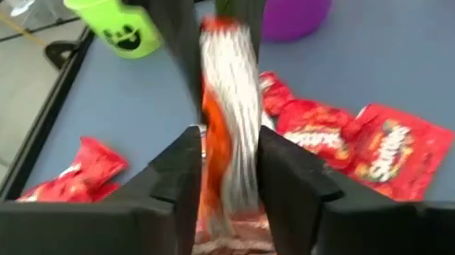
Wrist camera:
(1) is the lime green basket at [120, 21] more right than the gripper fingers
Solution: No
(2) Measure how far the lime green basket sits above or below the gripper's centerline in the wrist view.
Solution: Up: 6mm
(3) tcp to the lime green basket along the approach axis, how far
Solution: 330mm
